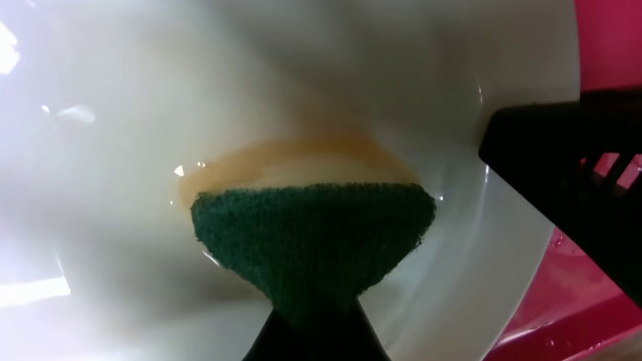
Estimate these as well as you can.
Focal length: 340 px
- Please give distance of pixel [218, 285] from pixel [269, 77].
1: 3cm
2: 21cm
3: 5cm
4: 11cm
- 3
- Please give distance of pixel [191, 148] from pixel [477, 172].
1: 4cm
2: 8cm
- 2
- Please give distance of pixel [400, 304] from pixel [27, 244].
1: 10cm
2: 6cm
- 1
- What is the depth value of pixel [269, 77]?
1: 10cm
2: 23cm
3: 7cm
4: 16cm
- 3
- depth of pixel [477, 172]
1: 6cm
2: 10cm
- 2
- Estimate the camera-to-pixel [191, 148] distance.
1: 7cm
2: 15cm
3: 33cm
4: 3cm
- 1
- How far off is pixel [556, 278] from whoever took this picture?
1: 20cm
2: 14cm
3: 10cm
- 2
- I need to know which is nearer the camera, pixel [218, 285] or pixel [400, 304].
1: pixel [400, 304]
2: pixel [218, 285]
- 2
